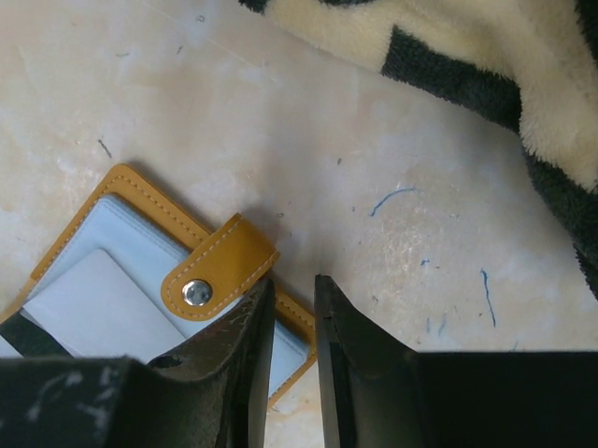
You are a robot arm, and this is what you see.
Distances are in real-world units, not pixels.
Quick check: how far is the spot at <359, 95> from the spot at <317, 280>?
6.5 cm
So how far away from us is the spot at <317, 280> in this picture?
14.1 cm
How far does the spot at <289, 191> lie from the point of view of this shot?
14.6 cm
